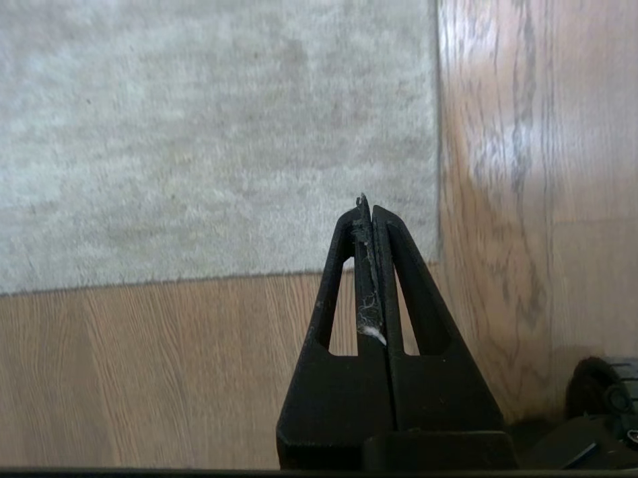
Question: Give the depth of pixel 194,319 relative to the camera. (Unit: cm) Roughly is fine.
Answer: around 60cm

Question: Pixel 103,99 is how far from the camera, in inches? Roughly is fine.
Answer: around 22in

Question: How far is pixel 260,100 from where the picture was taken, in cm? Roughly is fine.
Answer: around 54cm

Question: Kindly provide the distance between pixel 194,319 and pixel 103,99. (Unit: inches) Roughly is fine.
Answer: around 12in

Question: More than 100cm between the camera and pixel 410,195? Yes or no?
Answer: no

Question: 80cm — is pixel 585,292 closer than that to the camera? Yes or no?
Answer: yes

